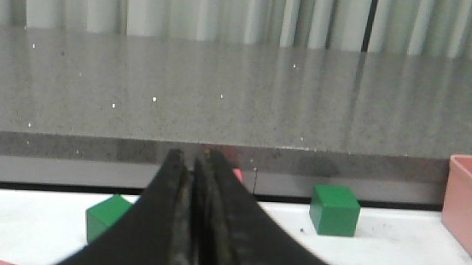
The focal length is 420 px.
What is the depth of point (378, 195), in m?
0.622
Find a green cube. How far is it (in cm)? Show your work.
Location: (334, 210)
Edge pixels: (310, 208), (359, 212)
Span in pixels = sqrt((359 - 310)**2 + (212 - 208)**2) = 49 px
Real span ~ 6.4 cm
Distance = focal length * real span / span in pixels = 420 * 6.4 / 49 = 54.9 cm
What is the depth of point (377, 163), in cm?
59.5
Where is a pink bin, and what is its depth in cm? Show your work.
Location: (457, 202)
Edge pixels: (456, 154), (456, 238)
Span in pixels = 238 - 154 = 84 px
Real span ~ 11.1 cm
Distance = focal length * real span / span in pixels = 420 * 11.1 / 84 = 55.5 cm
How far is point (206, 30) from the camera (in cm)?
117.9
